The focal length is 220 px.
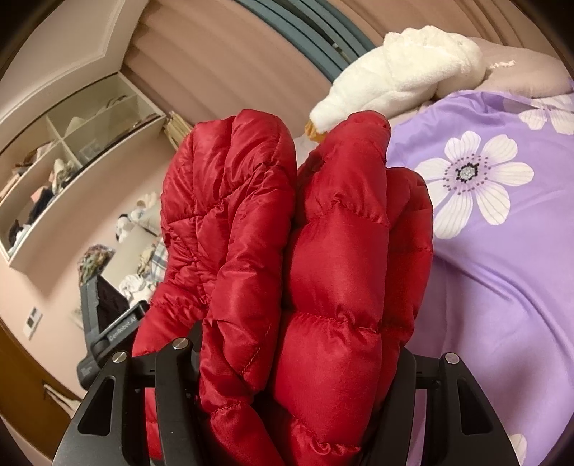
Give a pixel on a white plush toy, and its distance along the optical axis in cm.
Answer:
(402,79), 35.4 cm

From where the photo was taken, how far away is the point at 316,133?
589mm

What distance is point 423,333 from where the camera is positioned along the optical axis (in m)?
0.185

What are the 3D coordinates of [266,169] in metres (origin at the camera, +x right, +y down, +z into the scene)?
(-0.009, -0.032, 0.088)

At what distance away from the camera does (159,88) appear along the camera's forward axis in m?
1.214

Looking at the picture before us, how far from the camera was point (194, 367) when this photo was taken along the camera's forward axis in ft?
0.226

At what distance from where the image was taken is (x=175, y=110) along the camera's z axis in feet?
4.477

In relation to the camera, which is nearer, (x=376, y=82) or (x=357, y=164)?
(x=357, y=164)

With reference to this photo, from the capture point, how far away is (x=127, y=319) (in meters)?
0.136

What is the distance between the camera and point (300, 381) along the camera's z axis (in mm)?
59

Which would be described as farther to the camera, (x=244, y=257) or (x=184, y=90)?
(x=184, y=90)

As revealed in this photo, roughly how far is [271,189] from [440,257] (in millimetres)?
240

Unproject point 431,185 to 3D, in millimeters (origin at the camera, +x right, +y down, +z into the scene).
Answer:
(242, -105, 318)

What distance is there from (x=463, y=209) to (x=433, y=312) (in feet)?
0.510

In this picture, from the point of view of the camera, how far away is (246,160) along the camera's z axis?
92 millimetres

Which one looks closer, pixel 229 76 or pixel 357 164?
pixel 357 164

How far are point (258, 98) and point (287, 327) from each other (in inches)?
59.02

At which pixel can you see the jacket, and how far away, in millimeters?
(323, 269), 66 millimeters

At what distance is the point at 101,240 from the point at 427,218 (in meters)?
1.639
